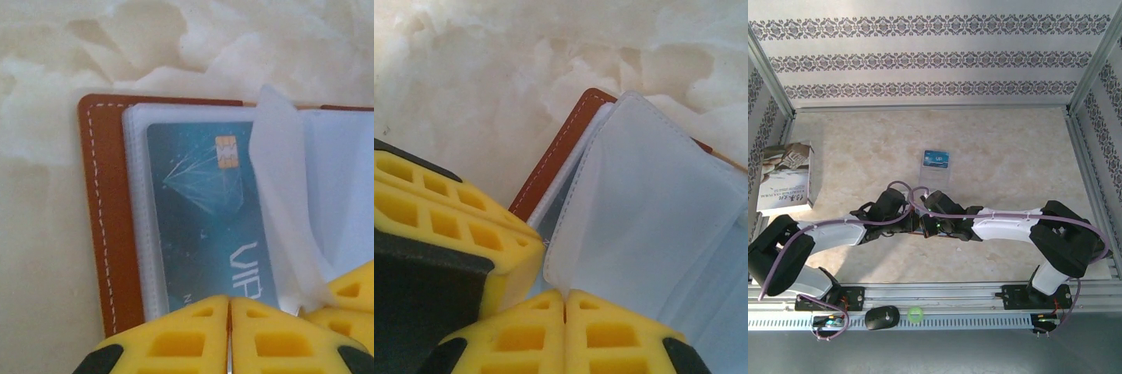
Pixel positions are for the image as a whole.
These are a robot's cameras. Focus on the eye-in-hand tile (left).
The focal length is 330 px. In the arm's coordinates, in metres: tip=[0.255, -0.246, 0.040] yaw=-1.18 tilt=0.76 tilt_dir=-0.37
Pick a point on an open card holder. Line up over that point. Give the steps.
Open card holder: pixel (109, 207)
Going straight down, the gripper lands at: (202, 299)
Offset right in the image ≈ -0.029 m
Offset up in the image ≈ 0.029 m
Image right, in the arm's axes = (cos(yaw), sin(yaw)) = (cos(-1.18), sin(-1.18)) = (0.381, -0.925)
Image up, in the arm's axes = (-sin(yaw), cos(yaw)) = (0.925, 0.381)
Move = offset right × image right + offset up × image up = -0.029 × (0.381, -0.925) + 0.029 × (0.925, 0.381) = (0.016, 0.038) m
New position = tip + move = (0.255, -0.246) + (0.016, 0.038) = (0.271, -0.208) m
Distance to move = √(0.016² + 0.038²) = 0.041 m
Lined up before moving (within 0.02 m)? 0.041 ≥ 0.02, so no
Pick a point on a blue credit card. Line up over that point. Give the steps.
Blue credit card: pixel (205, 215)
Going straight down, the gripper lands at: (202, 299)
Offset right in the image ≈ 0.001 m
Offset up in the image ≈ 0.028 m
Image right, in the arm's axes = (cos(yaw), sin(yaw)) = (cos(-1.18), sin(-1.18)) = (0.381, -0.925)
Image up, in the arm's axes = (-sin(yaw), cos(yaw)) = (0.925, 0.381)
Move = offset right × image right + offset up × image up = 0.001 × (0.381, -0.925) + 0.028 × (0.925, 0.381) = (0.026, 0.010) m
New position = tip + move = (0.255, -0.246) + (0.026, 0.010) = (0.281, -0.236) m
Distance to move = √(0.026² + 0.010²) = 0.028 m
Lined up before moving (within 0.02 m)? 0.028 ≥ 0.02, so no
